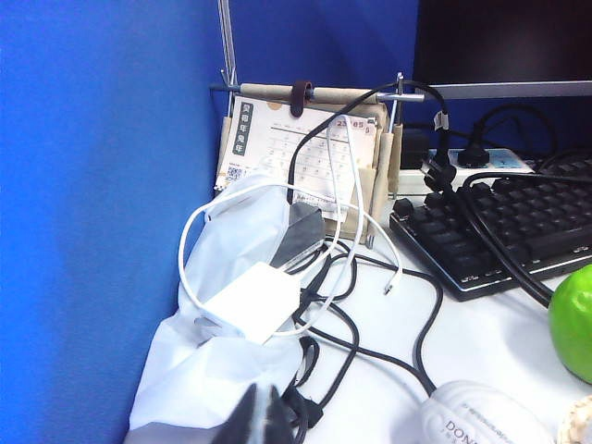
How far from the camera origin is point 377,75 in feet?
1.984

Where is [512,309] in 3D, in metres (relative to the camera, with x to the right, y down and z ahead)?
(0.175, 0.072, 0.353)

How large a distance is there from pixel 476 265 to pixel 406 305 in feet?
0.231

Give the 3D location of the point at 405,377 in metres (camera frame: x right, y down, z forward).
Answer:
(0.071, 0.108, 0.294)

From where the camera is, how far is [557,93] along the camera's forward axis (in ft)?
1.514

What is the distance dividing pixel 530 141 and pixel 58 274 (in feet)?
2.107

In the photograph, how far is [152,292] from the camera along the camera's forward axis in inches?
12.09

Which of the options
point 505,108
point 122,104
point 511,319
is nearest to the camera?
point 122,104

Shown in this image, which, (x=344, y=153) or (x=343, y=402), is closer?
(x=343, y=402)

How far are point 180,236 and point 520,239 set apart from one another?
30.9cm

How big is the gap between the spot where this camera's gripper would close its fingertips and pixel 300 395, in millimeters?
186

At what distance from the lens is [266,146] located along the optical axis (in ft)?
1.558

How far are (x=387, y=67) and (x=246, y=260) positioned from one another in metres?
0.385

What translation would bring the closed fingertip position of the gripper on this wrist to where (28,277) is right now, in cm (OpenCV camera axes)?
(-11.0, -1.4, 8.8)

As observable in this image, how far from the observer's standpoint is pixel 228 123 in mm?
492

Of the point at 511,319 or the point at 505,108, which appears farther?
the point at 505,108

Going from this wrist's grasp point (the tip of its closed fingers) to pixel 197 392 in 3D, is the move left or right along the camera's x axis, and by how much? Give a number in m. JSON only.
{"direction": "left", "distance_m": 0.042}

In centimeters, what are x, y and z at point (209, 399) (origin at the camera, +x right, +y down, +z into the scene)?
(-4.6, 8.6, 20.7)

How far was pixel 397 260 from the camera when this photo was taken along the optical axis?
16.29 inches

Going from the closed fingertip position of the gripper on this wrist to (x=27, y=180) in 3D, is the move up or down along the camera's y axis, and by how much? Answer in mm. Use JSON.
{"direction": "up", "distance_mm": 57}

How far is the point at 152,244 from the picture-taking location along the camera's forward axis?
0.312 metres

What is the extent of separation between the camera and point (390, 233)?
468 mm

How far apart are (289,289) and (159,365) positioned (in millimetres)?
105

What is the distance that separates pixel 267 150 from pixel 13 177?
315mm

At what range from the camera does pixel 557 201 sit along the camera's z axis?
1.429 ft

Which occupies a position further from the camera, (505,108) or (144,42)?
(505,108)

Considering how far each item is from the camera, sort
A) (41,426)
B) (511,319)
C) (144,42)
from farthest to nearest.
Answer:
(511,319) > (144,42) > (41,426)
